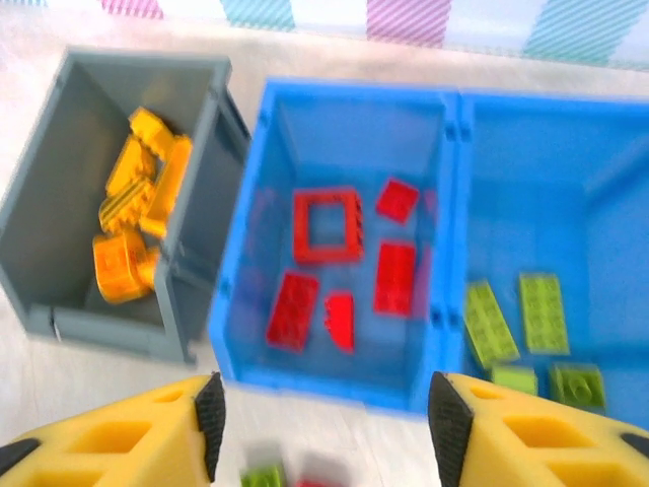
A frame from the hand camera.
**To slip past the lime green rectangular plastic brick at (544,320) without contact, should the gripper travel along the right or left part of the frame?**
Left.

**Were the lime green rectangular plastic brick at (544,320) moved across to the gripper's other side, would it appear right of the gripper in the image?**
No.

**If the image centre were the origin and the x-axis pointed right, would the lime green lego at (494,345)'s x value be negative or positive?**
Positive.

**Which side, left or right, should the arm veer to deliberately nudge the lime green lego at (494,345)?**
Right.

